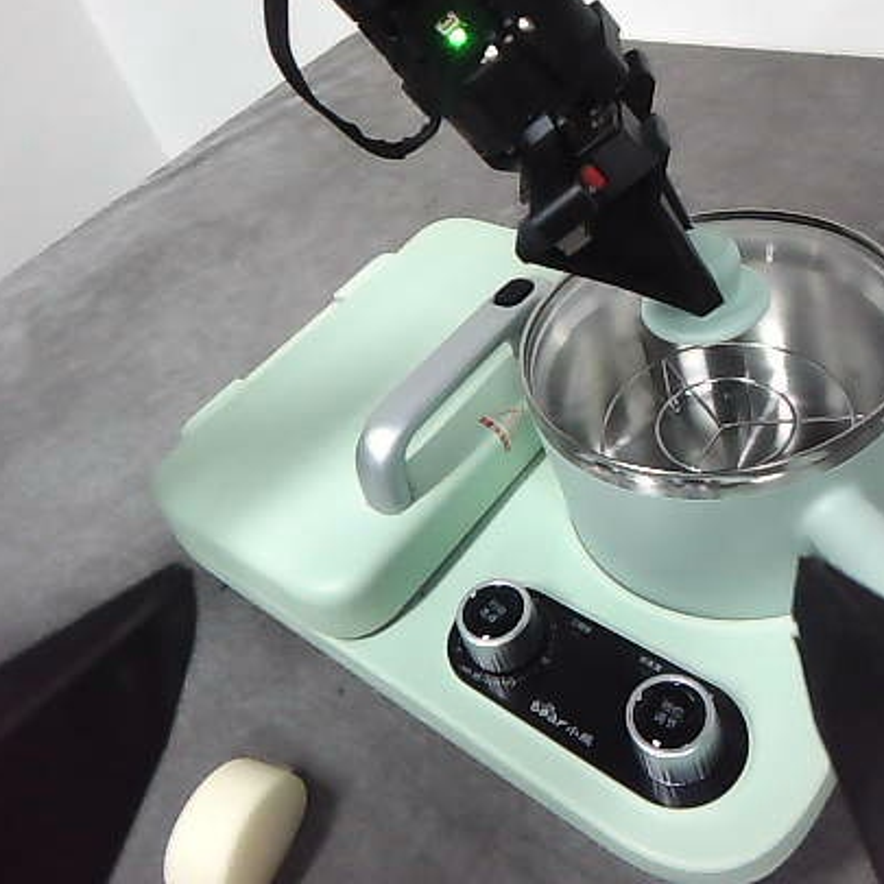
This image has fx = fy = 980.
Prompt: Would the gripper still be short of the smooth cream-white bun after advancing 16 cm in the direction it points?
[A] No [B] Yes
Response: B

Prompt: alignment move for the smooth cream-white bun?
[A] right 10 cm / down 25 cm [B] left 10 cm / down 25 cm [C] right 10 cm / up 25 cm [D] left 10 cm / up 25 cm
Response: B

